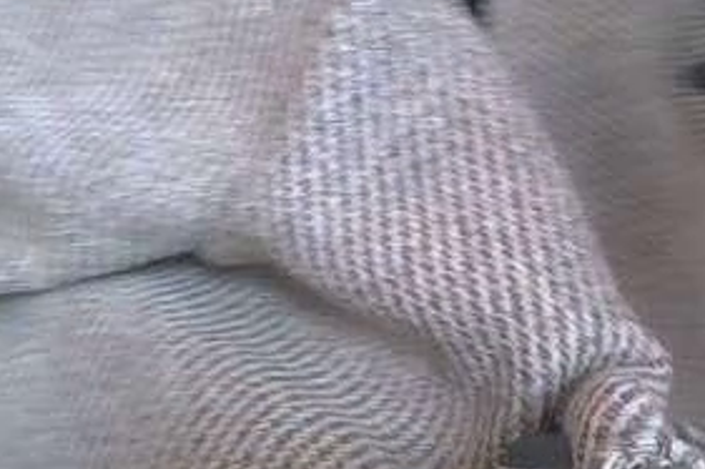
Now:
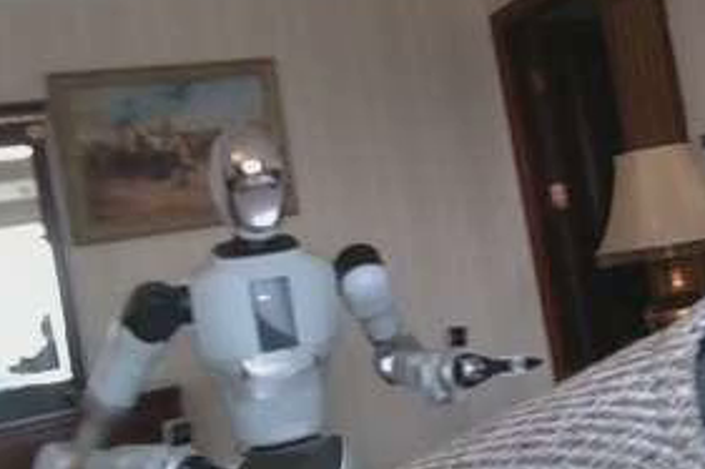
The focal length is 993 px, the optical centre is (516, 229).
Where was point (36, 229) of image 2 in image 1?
out of view
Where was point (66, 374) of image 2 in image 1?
out of view
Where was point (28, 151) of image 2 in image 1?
out of view
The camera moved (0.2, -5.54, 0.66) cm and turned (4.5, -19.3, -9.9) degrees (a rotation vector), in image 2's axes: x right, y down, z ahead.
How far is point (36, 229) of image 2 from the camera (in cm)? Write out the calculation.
Same point in image 1: out of view, so can't triangulate
Estimated depth ≈ 333.3 cm
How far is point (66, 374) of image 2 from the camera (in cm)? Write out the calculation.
Same point in image 1: out of view, so can't triangulate
Estimated depth ≈ 332.7 cm
